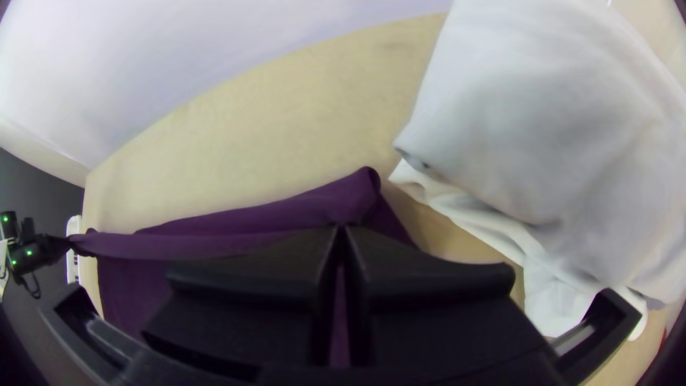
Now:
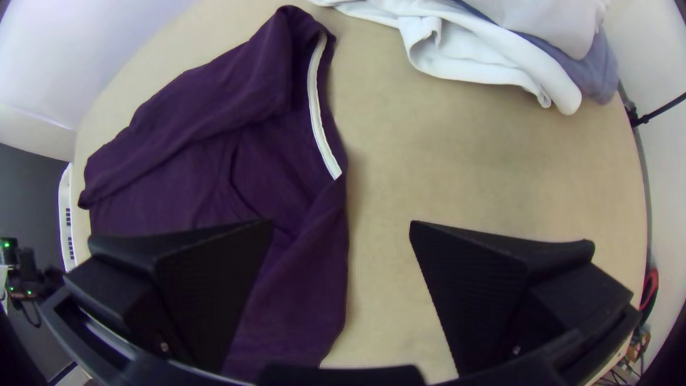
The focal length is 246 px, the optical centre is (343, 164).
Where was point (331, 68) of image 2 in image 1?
hidden
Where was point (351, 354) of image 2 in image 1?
out of view
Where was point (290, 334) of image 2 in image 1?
out of view
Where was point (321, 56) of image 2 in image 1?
hidden
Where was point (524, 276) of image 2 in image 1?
on the gripper
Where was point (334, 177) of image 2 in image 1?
out of view
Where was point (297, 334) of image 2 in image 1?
out of view
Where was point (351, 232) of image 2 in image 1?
out of view
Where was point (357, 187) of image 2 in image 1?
out of view
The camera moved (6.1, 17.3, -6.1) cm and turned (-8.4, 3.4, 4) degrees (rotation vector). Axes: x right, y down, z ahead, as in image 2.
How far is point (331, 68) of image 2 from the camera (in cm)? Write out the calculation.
Same point in image 1: hidden, so can't triangulate
Depth ≈ 22.1 cm
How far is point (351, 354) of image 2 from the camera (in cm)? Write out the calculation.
Same point in image 1: out of view, so can't triangulate
Depth ≈ 17.2 cm
